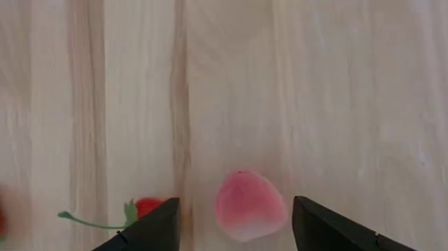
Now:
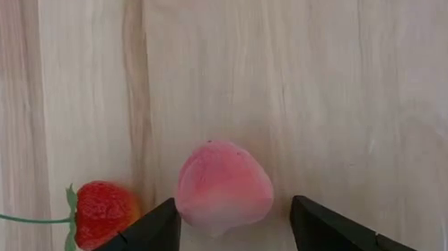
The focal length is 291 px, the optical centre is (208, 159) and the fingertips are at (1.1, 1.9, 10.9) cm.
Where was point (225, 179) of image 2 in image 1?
[253, 203]
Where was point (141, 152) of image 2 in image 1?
[182, 177]
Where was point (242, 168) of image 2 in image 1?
[265, 194]
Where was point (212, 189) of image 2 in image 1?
[242, 210]
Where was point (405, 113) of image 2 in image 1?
[383, 152]
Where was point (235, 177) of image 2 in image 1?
[260, 201]
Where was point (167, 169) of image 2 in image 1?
[202, 190]
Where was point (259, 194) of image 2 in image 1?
[276, 213]
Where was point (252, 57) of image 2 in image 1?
[269, 103]
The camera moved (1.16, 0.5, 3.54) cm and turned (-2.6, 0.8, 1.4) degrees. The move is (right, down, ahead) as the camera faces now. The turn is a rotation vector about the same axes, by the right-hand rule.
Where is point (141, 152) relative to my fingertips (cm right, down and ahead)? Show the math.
Match in image 1: (182, 177)
Lens distortion: small
With the camera's turn undone = (182, 177) rotated by (2.6, -0.8, -1.4) degrees = (178, 164)
Shift in x = 178 - 141 = 37 px
Pixels from centre = 178 - 208 = -30 px
Depth = (focal length * move right - pixels from centre * move ahead) / shift = (291 * 1.16 - (-30) * 3.54) / 37 = (337.56 - (-106.2)) / 37 = 443.76 / 37 = 12.0 cm
Right of the camera = (x - centre x) * depth / focal length = (141 - 208) * 12.0 / 291 = -2.8 cm
Down from the camera = (y - centre y) * depth / focal length = (152 - 159) * 12.0 / 291 = -0.3 cm
Offset = (right, down, depth) - fingertips = (-2.8, -0.3, 12.0) - (1.1, 1.9, 10.9) = (-3.9, -2.2, 1.1) cm
Between the fingers? no
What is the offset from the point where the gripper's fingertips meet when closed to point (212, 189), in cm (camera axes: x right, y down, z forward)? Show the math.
Match in image 1: (242, 210)
Lens distortion: small
With the camera's turn undone = (242, 210) rotated by (2.6, -0.8, -1.4) degrees = (239, 196)
Shift in x = 239 - 212 = 27 px
Pixels from centre = 239 - 208 = 31 px
Depth = (focal length * move right - pixels from centre * move ahead) / shift = (291 * 1.16 - 31 * 3.54) / 27 = (337.56 - 109.74) / 27 = 227.82 / 27 = 8.4 cm
Right of the camera = (x - centre x) * depth / focal length = (212 - 208) * 8.4 / 291 = 0.1 cm
Down from the camera = (y - centre y) * depth / focal length = (189 - 159) * 8.4 / 291 = 0.9 cm
Offset = (right, down, depth) - fingertips = (0.1, 0.9, 8.4) - (1.1, 1.9, 10.9) = (-1.0, -1.0, -2.5) cm
Between the fingers? maybe
